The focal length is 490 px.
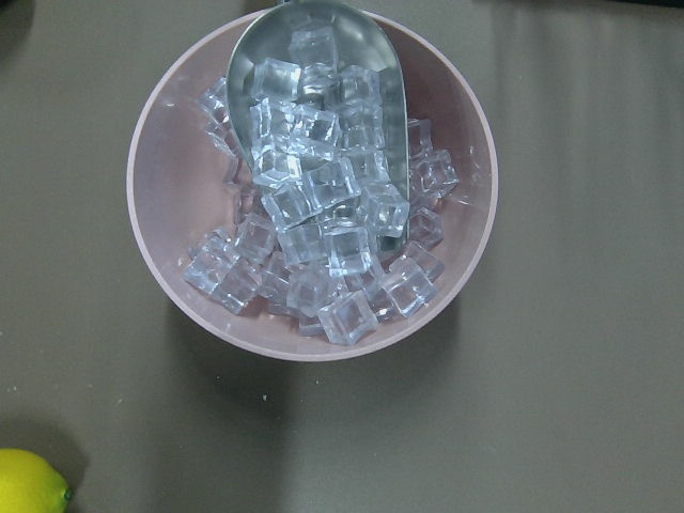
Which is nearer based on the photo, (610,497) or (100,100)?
(610,497)

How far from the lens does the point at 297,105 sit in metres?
0.280

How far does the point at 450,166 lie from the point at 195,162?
0.538ft

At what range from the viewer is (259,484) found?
331 millimetres

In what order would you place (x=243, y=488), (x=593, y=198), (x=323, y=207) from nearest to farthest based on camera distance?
(x=323, y=207), (x=243, y=488), (x=593, y=198)

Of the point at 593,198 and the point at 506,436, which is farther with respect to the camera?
the point at 593,198

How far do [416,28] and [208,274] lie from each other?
0.831 feet

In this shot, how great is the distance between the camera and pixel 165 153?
29.2 centimetres

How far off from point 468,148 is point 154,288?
234mm

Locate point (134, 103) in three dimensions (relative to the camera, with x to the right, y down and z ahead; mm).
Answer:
(-158, -115, 373)

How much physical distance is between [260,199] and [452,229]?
0.121 metres

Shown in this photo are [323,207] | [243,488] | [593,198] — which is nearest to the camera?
[323,207]

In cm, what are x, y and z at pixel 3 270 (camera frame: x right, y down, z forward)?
(-24.2, 1.1, 35.2)

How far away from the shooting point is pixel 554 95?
1.244 feet

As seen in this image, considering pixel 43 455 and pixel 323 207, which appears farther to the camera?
pixel 43 455

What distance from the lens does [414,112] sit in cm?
32.4

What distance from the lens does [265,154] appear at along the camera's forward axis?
0.917 feet

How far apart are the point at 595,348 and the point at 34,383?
1.287 ft

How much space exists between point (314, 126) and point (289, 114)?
0.68 inches

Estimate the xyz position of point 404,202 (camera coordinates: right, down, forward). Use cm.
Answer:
(3.4, -2.9, 27.1)

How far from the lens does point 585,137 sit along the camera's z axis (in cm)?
37.4

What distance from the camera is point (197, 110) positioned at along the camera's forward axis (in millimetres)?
305

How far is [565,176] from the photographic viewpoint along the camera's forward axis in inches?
14.53
